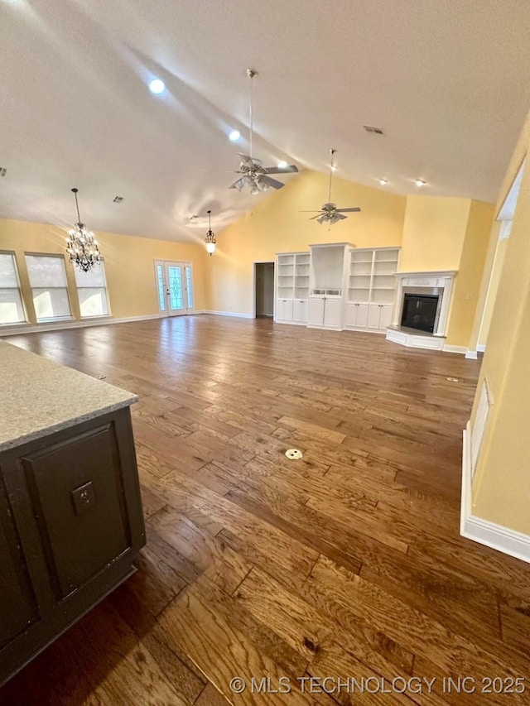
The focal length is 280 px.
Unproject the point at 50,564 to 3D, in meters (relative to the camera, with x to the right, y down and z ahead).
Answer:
(-0.79, 0.77, 1.03)

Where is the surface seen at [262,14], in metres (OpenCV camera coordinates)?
(-0.02, -2.57, 2.14)

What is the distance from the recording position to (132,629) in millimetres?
1135

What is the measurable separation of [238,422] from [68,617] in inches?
70.6

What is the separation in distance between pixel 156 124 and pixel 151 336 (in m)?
4.20

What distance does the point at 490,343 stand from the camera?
2049 millimetres

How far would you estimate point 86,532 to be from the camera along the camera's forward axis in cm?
114

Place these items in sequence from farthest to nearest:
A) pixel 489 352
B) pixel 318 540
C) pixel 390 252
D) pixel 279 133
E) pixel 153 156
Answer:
pixel 390 252 > pixel 153 156 > pixel 279 133 > pixel 489 352 > pixel 318 540

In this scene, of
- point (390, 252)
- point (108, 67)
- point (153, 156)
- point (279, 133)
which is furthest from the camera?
point (390, 252)

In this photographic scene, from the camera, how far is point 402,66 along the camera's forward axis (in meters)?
2.14

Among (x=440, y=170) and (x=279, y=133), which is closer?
(x=440, y=170)

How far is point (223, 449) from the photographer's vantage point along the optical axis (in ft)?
7.74

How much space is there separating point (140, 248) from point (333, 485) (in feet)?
31.7

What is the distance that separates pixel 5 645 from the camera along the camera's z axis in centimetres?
95

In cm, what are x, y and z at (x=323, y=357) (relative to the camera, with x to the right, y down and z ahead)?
(108, 9, 524)

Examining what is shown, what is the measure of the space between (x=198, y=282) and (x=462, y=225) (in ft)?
28.6

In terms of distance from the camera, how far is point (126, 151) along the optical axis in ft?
18.0

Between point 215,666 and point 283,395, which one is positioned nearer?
point 215,666

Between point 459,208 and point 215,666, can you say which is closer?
point 215,666

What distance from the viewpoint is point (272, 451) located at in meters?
2.34

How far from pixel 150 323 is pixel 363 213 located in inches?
275

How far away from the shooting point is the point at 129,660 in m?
1.04

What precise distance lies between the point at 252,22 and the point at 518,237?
263cm
